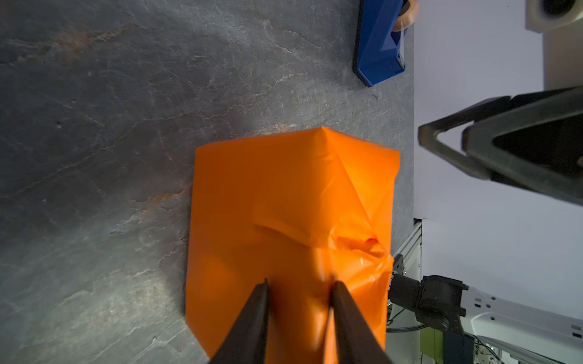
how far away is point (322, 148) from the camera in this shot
8.7 centimeters.
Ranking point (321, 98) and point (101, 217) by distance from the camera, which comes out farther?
Point (321, 98).
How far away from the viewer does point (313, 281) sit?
7.9 centimeters.
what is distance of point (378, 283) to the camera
10.4 centimeters.
